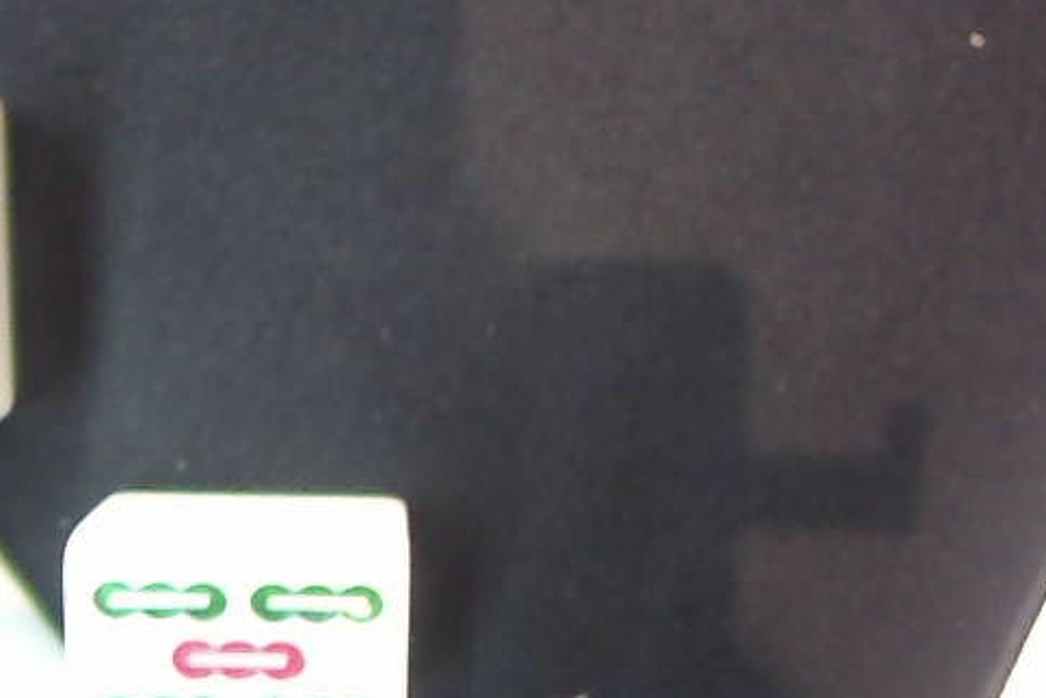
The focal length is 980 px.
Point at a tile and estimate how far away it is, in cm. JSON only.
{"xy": [240, 634], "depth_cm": 13.3}
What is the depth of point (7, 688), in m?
0.14
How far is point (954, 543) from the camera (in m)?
0.15
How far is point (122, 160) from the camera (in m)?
0.14
